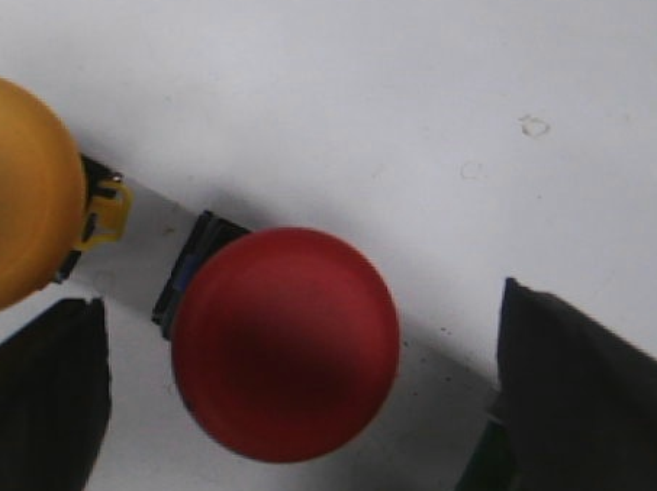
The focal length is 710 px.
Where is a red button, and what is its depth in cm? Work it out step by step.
Location: (287, 322)
Edges: (285, 229), (285, 461)
Size in the image = 461 - 229 = 232 px
Physical size ≈ 3.8 cm
Depth = focal length * physical size / size in the image = 710 * 3.8 / 232 = 11.6 cm
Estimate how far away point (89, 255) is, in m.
0.184
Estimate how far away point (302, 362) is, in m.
0.118
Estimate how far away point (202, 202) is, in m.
0.190
